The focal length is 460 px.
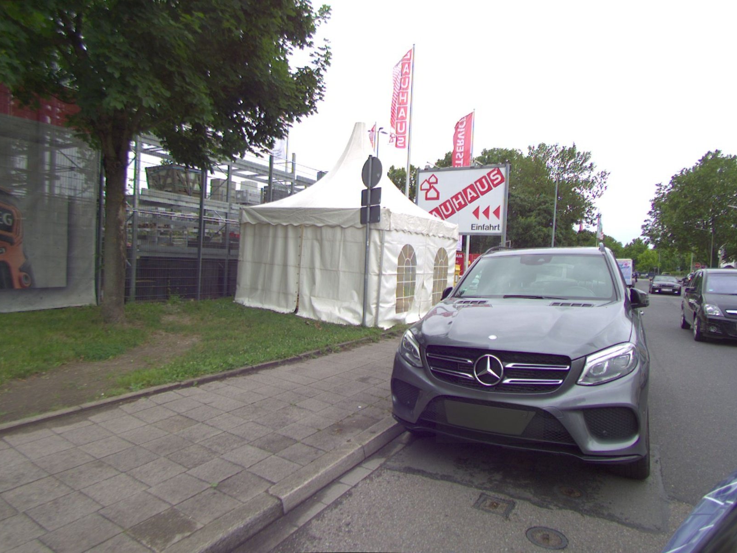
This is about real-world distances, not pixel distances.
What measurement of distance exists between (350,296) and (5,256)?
6183 mm

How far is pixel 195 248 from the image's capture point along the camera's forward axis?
1147 cm

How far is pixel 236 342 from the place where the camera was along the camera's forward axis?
6.64 m

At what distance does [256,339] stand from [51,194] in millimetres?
4925

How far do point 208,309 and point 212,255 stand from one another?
8.84ft

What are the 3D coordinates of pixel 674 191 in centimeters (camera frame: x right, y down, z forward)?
(5049, -1362, 7754)

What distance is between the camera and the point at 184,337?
7107 millimetres

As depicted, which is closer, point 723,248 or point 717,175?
point 717,175

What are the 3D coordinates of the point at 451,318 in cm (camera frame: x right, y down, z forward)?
(66, 32, 369)

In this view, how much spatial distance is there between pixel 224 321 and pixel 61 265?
3.28 meters

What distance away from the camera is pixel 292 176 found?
14.7m

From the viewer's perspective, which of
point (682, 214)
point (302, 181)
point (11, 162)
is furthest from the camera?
point (682, 214)

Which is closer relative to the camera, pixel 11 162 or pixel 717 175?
pixel 11 162

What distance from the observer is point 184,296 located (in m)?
11.5

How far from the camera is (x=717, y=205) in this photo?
74.0m

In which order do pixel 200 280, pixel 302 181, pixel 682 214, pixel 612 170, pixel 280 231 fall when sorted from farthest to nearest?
pixel 682 214, pixel 612 170, pixel 302 181, pixel 200 280, pixel 280 231

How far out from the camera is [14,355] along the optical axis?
5019mm

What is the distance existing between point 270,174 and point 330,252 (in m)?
4.76

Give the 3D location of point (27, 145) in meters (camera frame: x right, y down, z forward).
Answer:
(-6.02, -2.23, 7.82)

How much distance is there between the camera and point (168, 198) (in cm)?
1089

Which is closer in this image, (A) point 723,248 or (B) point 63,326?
(B) point 63,326

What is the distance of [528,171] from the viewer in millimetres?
64793

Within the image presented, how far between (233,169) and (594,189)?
208 ft
